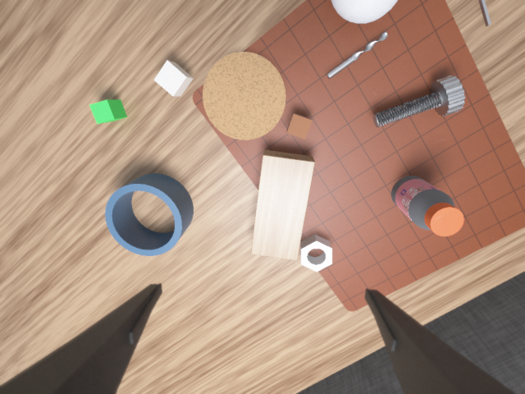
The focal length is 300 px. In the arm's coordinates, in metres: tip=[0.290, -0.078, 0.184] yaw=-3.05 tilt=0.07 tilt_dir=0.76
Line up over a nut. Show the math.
Nut: at (316, 260)
Spot straight below the gripper: (277, 159)
Gap right in the image: about 0.057 m
Gap up in the image: about -0.139 m
Image right, in the arm's axes = (cos(yaw), sin(yaw)) = (cos(-3.05), sin(-3.05)) = (-0.996, -0.091)
Image up, in the arm's axes = (-sin(yaw), cos(yaw)) = (0.091, -0.996)
Move = gap right * image right + gap up * image up = 0.057 * (-0.996, -0.091) + (-0.139) * (0.091, -0.996) = (-0.069, 0.133) m
Target = tip + move = (0.290, -0.078) + (-0.069, 0.133) = (0.221, 0.055) m
Distance to move = sqrt((-0.069)^2 + 0.133^2) = 0.150 m
Lined up already (within 0.02 m)? 0.150 >= 0.02, so no
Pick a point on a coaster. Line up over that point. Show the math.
Coaster: at (244, 95)
Spot straight below the gripper: (277, 159)
Gap right in the image: about -0.041 m
Gap up in the image: about 0.066 m
Image right, in the arm's axes = (cos(yaw), sin(yaw)) = (cos(-3.05), sin(-3.05)) = (-0.996, -0.091)
Image up, in the arm's axes = (-sin(yaw), cos(yaw)) = (0.091, -0.996)
Move = gap right * image right + gap up * image up = -0.041 * (-0.996, -0.091) + 0.066 * (0.091, -0.996) = (0.047, -0.062) m
Target = tip + move = (0.290, -0.078) + (0.047, -0.062) = (0.337, -0.140) m
Distance to move = sqrt(0.047^2 + (-0.062)^2) = 0.078 m
Lined up already (within 0.02 m)? 0.078 >= 0.02, so no
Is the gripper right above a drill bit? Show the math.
Drill bit: at (355, 56)
Spot straight below the gripper: (277, 159)
Gap right in the image: about 0.079 m
Gap up in the image: about 0.109 m
Image right, in the arm's axes = (cos(yaw), sin(yaw)) = (cos(-3.05), sin(-3.05)) = (-0.996, -0.091)
Image up, in the arm's axes = (-sin(yaw), cos(yaw)) = (0.091, -0.996)
Move = gap right * image right + gap up * image up = 0.079 * (-0.996, -0.091) + 0.109 * (0.091, -0.996) = (-0.069, -0.116) m
Target = tip + move = (0.290, -0.078) + (-0.069, -0.116) = (0.221, -0.194) m
Distance to move = sqrt((-0.069)^2 + (-0.116)^2) = 0.135 m
Lined up (within 0.02 m)? 0.135 >= 0.02, so no
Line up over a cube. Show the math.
Cube: at (299, 125)
Spot straight below the gripper: (277, 159)
Gap right in the image: about 0.022 m
Gap up in the image: about 0.036 m
Image right, in the arm's axes = (cos(yaw), sin(yaw)) = (cos(-3.05), sin(-3.05)) = (-0.996, -0.091)
Image up, in the arm's axes = (-sin(yaw), cos(yaw)) = (0.091, -0.996)
Move = gap right * image right + gap up * image up = 0.022 * (-0.996, -0.091) + 0.036 * (0.091, -0.996) = (-0.019, -0.038) m
Target = tip + move = (0.290, -0.078) + (-0.019, -0.038) = (0.271, -0.116) m
Distance to move = sqrt((-0.019)^2 + (-0.038)^2) = 0.042 m
Lined up already (within 0.02 m)? 0.042 >= 0.02, so no
